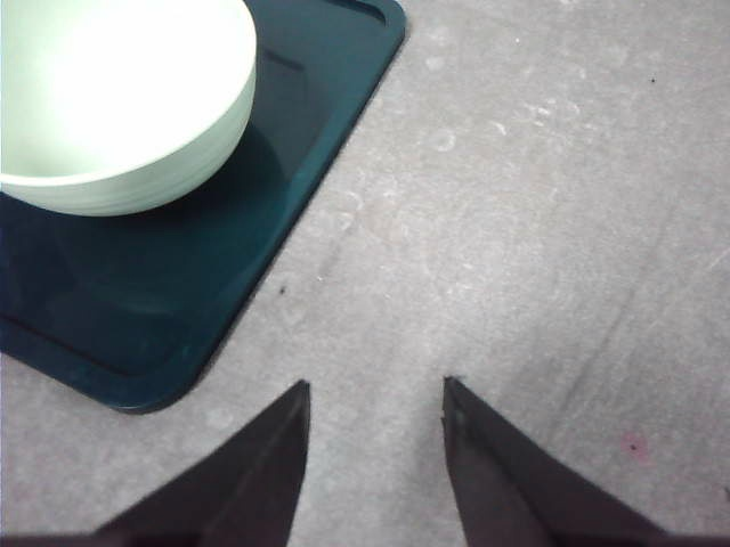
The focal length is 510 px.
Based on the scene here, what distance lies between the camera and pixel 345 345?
22.1cm

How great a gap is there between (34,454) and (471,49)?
29.5 centimetres

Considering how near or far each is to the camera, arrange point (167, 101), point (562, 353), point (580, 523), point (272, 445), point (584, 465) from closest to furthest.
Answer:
point (580, 523) → point (272, 445) → point (584, 465) → point (562, 353) → point (167, 101)

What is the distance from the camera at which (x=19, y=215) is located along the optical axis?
0.803ft

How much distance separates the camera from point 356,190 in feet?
0.846

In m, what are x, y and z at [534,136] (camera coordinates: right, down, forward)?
(0.085, -0.073, 0.276)

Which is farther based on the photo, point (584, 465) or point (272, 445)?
point (584, 465)

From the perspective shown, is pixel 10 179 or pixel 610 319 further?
pixel 610 319

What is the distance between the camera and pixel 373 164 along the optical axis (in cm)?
26.6

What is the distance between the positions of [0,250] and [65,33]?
0.340ft

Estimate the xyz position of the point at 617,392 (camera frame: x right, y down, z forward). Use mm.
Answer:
(100, 49, 213)

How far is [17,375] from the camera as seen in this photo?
21.2 centimetres

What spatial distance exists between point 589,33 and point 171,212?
262 millimetres

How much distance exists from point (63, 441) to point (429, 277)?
0.535ft

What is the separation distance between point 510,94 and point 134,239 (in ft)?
0.693

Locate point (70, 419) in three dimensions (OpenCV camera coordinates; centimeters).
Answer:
(-12.0, 5.8, 20.5)

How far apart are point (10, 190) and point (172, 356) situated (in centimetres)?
8.3

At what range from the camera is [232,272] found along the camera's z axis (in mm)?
231

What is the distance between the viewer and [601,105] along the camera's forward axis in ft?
0.938

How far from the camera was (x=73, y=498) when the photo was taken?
192 mm

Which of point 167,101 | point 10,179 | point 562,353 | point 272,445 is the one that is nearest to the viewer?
point 272,445

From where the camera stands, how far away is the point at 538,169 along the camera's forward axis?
0.265 metres

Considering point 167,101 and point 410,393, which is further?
point 167,101
